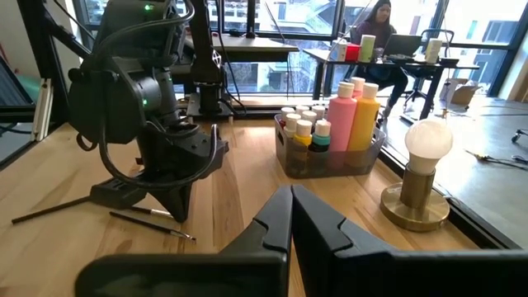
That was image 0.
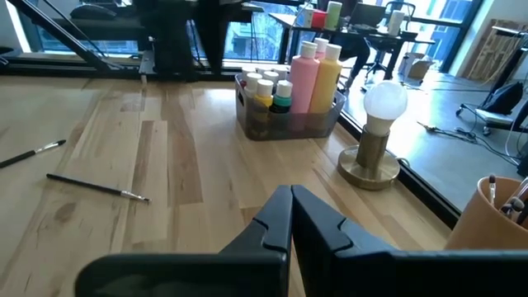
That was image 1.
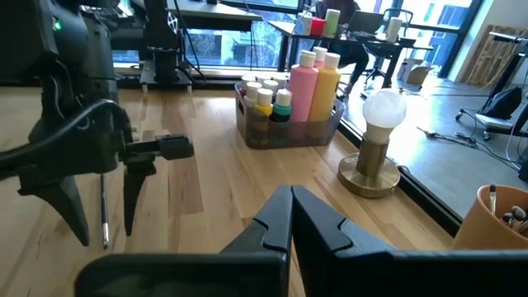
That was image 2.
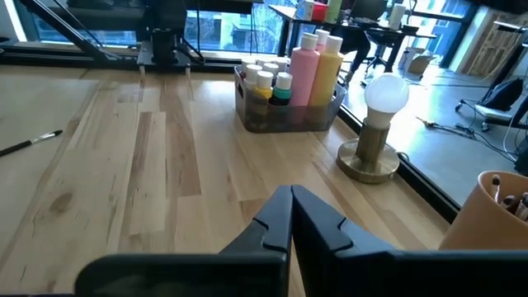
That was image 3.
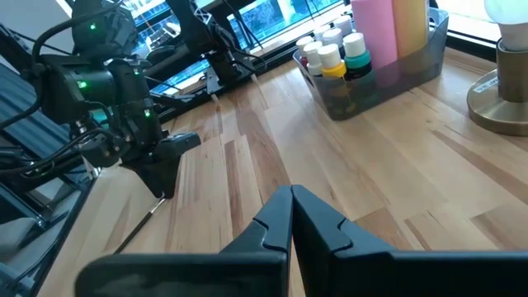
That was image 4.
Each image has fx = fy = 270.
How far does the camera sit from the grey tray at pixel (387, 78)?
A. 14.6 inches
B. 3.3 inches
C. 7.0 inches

A

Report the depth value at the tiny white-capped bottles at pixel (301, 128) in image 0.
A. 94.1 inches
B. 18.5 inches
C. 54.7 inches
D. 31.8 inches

B

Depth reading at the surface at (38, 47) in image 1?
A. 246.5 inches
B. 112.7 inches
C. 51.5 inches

B

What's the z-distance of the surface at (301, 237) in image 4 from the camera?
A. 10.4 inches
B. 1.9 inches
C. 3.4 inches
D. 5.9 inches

C

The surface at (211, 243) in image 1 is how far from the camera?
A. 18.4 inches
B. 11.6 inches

B

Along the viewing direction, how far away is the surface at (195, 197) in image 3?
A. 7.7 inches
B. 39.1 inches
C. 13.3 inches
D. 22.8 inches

C

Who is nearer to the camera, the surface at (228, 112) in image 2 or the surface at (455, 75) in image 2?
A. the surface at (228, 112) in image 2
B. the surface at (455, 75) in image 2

A

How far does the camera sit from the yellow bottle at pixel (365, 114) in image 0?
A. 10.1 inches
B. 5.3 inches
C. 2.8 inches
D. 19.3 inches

D

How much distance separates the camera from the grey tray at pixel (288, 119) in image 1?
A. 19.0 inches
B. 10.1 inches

A

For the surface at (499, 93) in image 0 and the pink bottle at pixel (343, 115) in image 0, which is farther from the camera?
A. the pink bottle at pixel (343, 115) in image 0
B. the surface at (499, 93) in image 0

B

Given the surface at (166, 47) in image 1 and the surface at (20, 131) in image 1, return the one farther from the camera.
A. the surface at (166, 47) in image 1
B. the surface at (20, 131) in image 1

A

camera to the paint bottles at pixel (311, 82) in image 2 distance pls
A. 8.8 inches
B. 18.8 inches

B

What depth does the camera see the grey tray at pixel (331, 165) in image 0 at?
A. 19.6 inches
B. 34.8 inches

A

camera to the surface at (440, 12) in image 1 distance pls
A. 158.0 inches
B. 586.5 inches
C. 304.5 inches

A

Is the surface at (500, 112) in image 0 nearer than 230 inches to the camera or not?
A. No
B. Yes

B

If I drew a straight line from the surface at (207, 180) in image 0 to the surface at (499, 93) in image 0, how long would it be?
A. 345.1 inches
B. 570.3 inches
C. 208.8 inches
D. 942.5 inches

C

